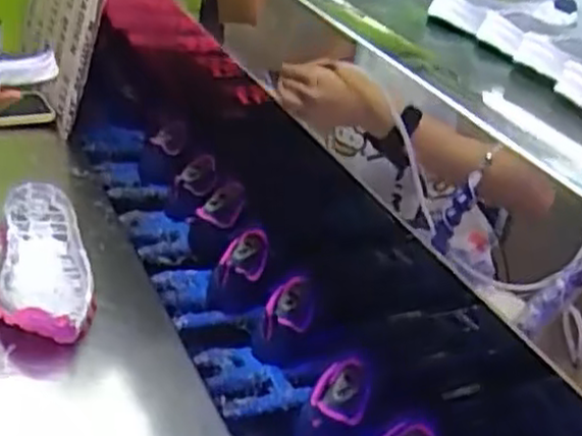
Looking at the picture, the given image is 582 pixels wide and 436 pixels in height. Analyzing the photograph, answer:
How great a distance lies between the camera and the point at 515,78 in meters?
0.574

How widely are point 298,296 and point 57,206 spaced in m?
0.301

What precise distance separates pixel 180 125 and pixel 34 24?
0.426m

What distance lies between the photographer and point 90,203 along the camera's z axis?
3.216ft

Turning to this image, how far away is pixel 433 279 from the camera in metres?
1.065

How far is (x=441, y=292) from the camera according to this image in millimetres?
1059

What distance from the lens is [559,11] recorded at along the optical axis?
2.422ft

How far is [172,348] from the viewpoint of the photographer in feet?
2.492

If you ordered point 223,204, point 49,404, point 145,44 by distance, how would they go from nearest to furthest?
point 49,404 → point 223,204 → point 145,44

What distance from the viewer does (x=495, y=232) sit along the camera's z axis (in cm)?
108.6

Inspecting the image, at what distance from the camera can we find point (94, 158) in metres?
1.200

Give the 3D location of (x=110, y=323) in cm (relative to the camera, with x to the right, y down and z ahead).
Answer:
(-18.0, 10.6, 78.3)

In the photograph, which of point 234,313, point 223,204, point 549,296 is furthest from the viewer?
point 223,204

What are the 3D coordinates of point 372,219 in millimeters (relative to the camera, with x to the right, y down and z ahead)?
(113, 2, 1081)

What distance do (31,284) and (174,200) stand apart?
0.965 feet

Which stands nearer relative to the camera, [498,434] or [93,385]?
[93,385]

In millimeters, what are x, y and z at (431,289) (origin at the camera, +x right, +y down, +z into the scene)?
(193, 99, 1066)

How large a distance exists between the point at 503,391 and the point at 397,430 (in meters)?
0.221

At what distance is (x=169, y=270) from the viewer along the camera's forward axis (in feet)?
3.120

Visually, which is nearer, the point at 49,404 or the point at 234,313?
the point at 49,404

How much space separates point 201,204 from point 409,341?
0.316 m

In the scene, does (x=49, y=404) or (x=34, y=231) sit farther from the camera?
(x=34, y=231)

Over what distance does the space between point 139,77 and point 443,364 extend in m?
0.655
